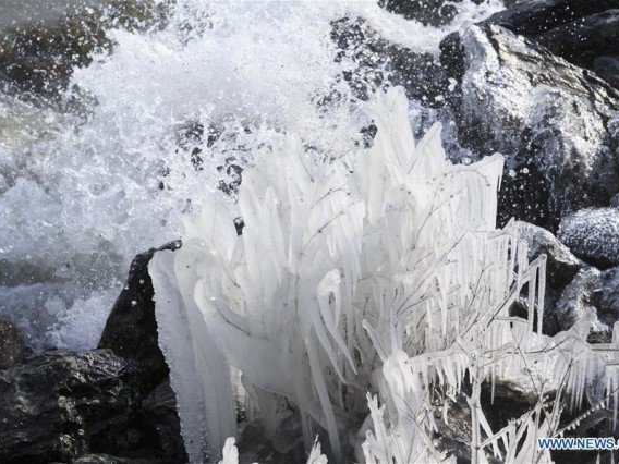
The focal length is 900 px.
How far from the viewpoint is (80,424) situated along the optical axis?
331 centimetres

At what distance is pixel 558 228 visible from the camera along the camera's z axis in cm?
566

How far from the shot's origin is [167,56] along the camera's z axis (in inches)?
340

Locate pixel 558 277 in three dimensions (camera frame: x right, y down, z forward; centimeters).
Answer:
(137, 25, 493)

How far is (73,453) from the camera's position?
3257 millimetres

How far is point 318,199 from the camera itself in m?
2.83

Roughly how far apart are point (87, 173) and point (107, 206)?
520 millimetres

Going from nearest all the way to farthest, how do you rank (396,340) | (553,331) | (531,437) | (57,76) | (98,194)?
(531,437) → (396,340) → (553,331) → (98,194) → (57,76)

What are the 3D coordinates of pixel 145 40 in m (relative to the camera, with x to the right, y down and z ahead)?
(-1.65, -1.93, 9.05)

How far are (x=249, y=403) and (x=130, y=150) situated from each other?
431 centimetres

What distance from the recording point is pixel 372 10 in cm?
936

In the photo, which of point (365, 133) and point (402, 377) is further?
point (365, 133)

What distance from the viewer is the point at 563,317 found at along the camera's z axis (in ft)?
15.4

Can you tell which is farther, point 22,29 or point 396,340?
point 22,29

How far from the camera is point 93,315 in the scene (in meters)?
5.68

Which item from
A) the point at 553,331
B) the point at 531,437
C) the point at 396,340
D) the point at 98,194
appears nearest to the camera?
the point at 531,437

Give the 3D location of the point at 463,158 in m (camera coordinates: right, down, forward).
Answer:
(1.10, -0.53, 6.40)

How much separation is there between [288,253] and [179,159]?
4.13 m

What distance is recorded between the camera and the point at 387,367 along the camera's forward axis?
2.55m

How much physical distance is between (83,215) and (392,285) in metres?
4.08

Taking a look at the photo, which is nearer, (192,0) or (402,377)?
(402,377)

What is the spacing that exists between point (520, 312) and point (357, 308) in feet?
4.56

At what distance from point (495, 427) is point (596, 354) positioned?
0.47 m
